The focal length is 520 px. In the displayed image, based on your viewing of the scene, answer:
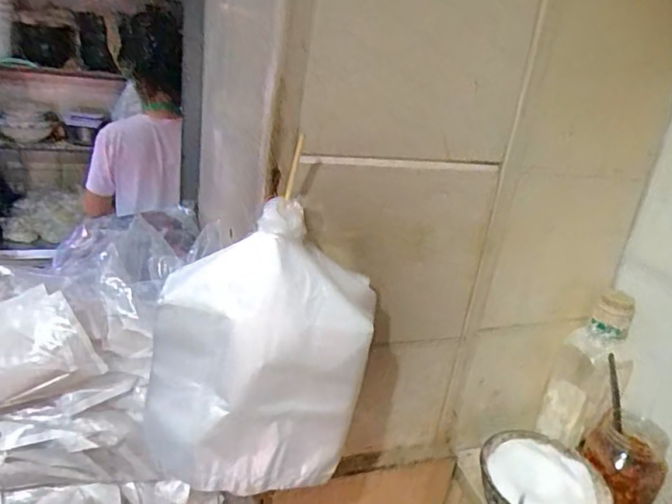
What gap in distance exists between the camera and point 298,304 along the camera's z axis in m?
0.462

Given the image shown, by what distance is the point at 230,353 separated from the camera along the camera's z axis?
46.1 cm

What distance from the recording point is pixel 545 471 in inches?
23.89

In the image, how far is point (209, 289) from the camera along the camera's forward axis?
0.468m

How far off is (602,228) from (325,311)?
0.391 metres

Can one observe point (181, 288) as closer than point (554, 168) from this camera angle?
Yes

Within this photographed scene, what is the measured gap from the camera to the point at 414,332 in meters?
0.605

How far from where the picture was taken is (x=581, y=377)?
2.348ft

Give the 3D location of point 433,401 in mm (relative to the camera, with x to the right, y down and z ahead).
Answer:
(123, 188, 661)

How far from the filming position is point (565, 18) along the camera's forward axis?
1.710 ft

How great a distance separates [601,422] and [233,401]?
1.591ft

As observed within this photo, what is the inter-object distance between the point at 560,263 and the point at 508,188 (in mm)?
144

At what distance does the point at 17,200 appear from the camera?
219.9 centimetres

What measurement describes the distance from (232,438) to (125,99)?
2.337 m

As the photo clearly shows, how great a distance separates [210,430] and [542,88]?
1.514 feet

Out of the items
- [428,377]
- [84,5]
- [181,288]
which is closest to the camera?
[181,288]

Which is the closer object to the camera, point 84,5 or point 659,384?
point 659,384

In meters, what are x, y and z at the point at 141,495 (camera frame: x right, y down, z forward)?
(-0.199, 0.250, 0.546)

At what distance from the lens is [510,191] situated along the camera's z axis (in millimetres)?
565

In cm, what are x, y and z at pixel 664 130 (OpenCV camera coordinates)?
(39.1, -14.5, 61.4)

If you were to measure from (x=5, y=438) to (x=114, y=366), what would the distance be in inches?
4.21

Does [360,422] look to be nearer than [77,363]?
No

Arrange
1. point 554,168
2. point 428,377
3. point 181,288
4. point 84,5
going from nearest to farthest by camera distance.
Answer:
point 181,288, point 554,168, point 428,377, point 84,5
